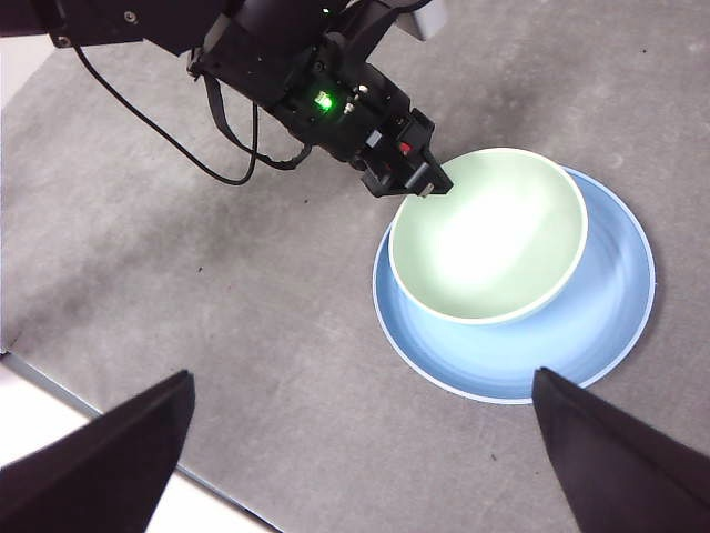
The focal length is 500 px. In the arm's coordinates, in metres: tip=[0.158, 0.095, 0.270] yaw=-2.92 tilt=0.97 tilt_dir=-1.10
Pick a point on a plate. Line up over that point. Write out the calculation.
Plate: at (605, 321)
Spot straight below the gripper: (488, 505)
Offset right in the image: about 0.094 m
Offset up in the image: about 0.114 m
Image right, in the arm's axes = (cos(yaw), sin(yaw)) = (cos(-2.92), sin(-2.92)) = (-0.976, -0.220)
Image up, in the arm's axes = (-sin(yaw), cos(yaw)) = (0.220, -0.976)
Move = offset right * image right + offset up * image up = 0.094 * (-0.976, -0.220) + 0.114 * (0.220, -0.976) = (-0.067, -0.132) m
Goal = tip + move = (0.158, 0.095) + (-0.067, -0.132) = (0.091, -0.037) m
Length of the move = sqrt((-0.067)^2 + (-0.132)^2) = 0.148 m
Lined up before the move (within 0.02 m)? 0.148 >= 0.02, so no
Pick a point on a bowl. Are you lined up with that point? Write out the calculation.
Bowl: at (487, 235)
Spot straight below the gripper: (488, 505)
Offset right in the image: about 0.025 m
Offset up in the image: about 0.191 m
Image right, in the arm's axes = (cos(yaw), sin(yaw)) = (cos(-2.92), sin(-2.92)) = (-0.976, -0.220)
Image up, in the arm's axes = (-sin(yaw), cos(yaw)) = (0.220, -0.976)
Move = offset right * image right + offset up * image up = 0.025 * (-0.976, -0.220) + 0.191 * (0.220, -0.976) = (0.018, -0.192) m
Goal = tip + move = (0.158, 0.095) + (0.018, -0.192) = (0.176, -0.097) m
Length of the move = sqrt(0.018^2 + (-0.192)^2) = 0.193 m
Lined up (within 0.02 m)? 0.193 >= 0.02, so no
